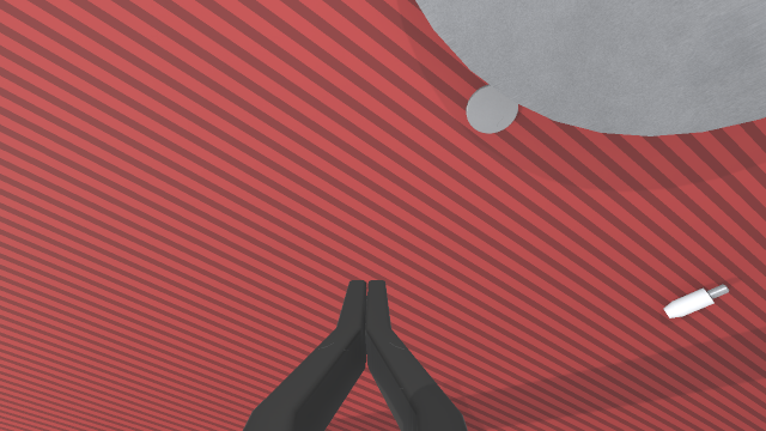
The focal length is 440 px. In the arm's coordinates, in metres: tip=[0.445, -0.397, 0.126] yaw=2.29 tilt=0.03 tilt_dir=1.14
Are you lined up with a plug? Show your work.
Plug: at (694, 302)
Where the gripper would land: (377, 142)
Error right in the image: about 0.196 m
Error up in the image: about -0.113 m
Image right, in the arm's axes = (cos(yaw), sin(yaw)) = (cos(2.29), sin(2.29)) = (-0.659, 0.752)
Image up, in the arm's axes = (-sin(yaw), cos(yaw)) = (-0.752, -0.659)
Move = error right * image right + error up * image up = 0.196 * (-0.659, 0.752) + (-0.113) * (-0.752, -0.659) = (-0.044, 0.222) m
New position = tip + move = (0.445, -0.397) + (-0.044, 0.222) = (0.401, -0.175) m
Distance to move = sqrt((-0.044)^2 + 0.222^2) = 0.226 m
Lined up (within 0.02 m)? 0.226 >= 0.02, so no
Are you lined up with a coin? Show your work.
Coin: at (490, 110)
Where the gripper would land: (377, 142)
Error right in the image: about 0.055 m
Error up in the image: about 0.016 m
Image right, in the arm's axes = (cos(yaw), sin(yaw)) = (cos(2.29), sin(2.29)) = (-0.659, 0.752)
Image up, in the arm's axes = (-sin(yaw), cos(yaw)) = (-0.752, -0.659)
Move = error right * image right + error up * image up = 0.055 * (-0.659, 0.752) + 0.016 * (-0.752, -0.659) = (-0.048, 0.031) m
New position = tip + move = (0.445, -0.397) + (-0.048, 0.031) = (0.397, -0.366) m
Distance to move = sqrt((-0.048)^2 + 0.031^2) = 0.057 m
Lined up (within 0.02 m)? 0.057 >= 0.02, so no
